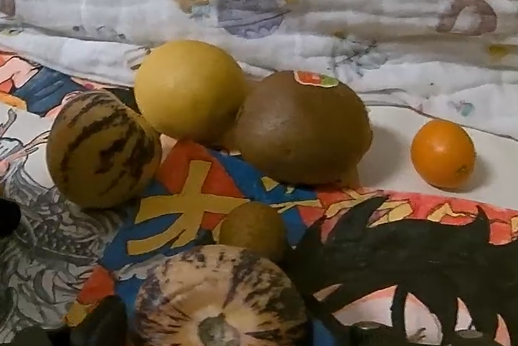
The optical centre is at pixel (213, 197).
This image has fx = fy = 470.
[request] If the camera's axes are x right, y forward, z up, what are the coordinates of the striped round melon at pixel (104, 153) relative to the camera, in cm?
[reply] (-4.4, 19.1, 1.7)
